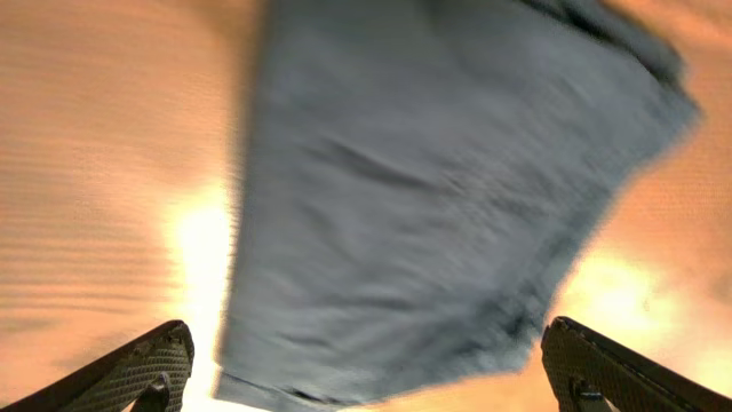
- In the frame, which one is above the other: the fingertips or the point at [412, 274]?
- The point at [412, 274] appears above the fingertips in the frame.
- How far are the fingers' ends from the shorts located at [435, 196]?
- 0.160 meters in a straight line.
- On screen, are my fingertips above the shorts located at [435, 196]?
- No.
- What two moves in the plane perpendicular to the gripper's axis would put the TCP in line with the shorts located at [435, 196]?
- Move the gripper 0.044 meters to the right and 0.029 meters down.
